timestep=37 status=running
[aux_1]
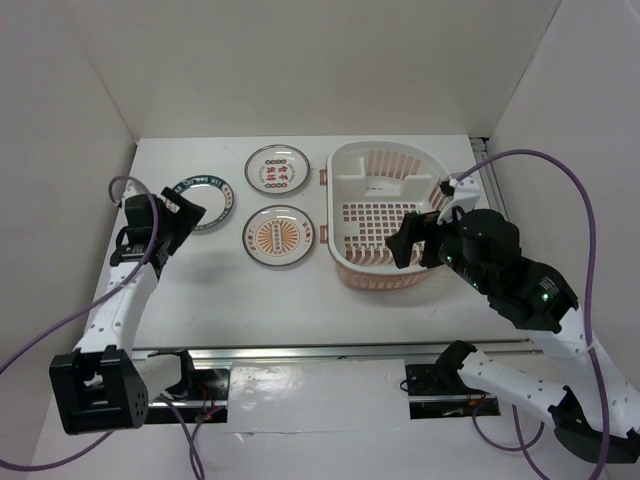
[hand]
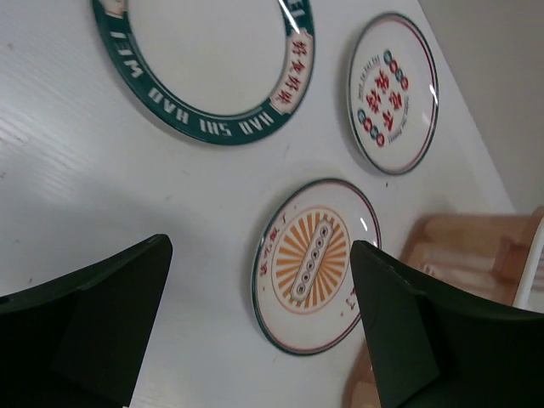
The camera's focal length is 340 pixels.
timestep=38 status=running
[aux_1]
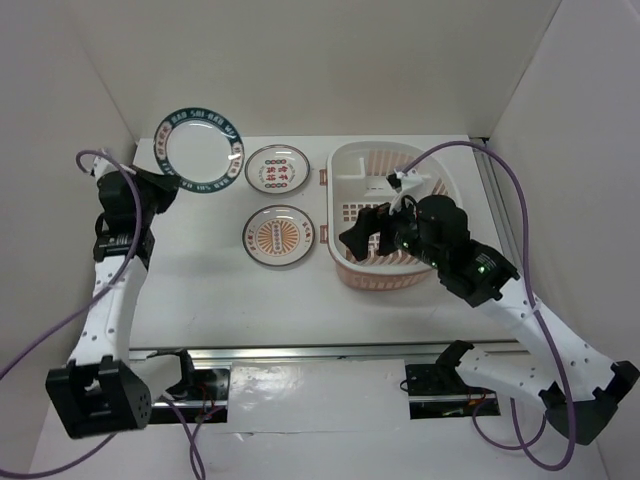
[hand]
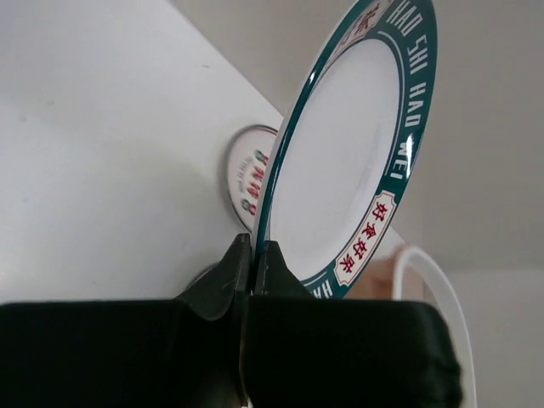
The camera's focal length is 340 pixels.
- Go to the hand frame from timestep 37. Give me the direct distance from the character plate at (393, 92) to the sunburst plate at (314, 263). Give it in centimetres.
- roughly 25.2 cm
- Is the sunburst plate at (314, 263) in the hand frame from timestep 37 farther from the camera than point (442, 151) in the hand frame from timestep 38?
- no
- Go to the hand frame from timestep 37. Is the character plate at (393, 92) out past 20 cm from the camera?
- yes
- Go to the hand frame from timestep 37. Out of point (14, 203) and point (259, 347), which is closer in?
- point (14, 203)
